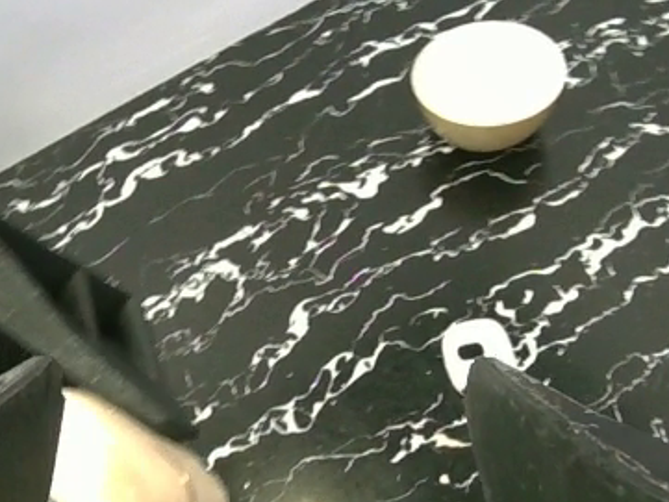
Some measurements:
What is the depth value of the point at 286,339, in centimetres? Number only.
55.0
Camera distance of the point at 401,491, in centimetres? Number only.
47.7
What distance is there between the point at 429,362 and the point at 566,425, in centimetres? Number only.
42.7
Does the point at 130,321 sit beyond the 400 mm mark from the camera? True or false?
false
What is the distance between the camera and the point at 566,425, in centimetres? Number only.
10.3
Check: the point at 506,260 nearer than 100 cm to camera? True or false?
true
